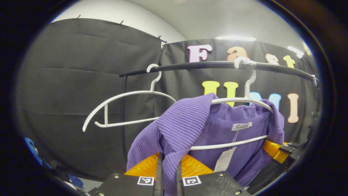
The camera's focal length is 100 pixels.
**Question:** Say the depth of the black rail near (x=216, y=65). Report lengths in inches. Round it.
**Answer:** ~8 inches.

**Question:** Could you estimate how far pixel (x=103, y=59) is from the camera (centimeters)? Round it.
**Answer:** ~69 centimeters.

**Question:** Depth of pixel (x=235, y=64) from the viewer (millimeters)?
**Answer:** ~159 millimeters.

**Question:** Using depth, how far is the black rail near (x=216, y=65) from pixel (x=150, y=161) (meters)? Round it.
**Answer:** ~0.22 meters.

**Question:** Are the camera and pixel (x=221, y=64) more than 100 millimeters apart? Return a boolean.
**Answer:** True

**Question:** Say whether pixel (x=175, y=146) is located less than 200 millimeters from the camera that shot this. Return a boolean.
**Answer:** True

